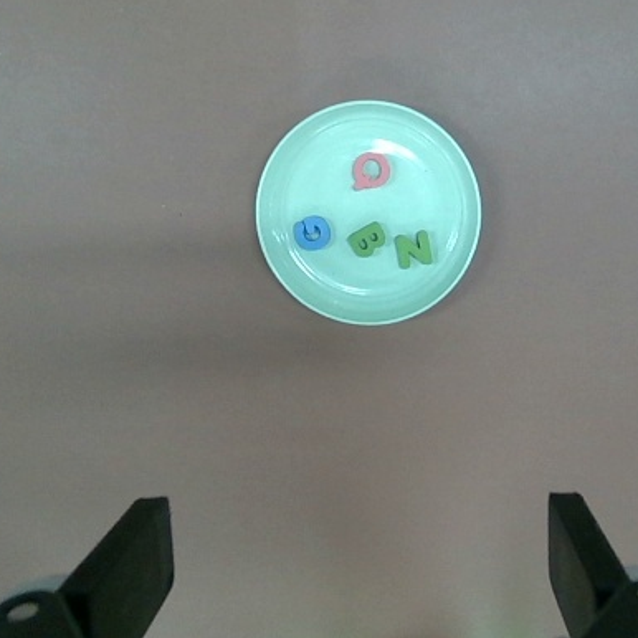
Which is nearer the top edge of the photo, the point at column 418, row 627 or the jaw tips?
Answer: The jaw tips.
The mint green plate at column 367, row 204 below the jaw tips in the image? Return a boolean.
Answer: False.
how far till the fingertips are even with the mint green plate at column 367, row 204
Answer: About 43.0 cm.
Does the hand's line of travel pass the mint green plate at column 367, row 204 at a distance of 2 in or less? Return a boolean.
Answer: False
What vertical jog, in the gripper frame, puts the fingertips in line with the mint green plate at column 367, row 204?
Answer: Up 7.4 cm.
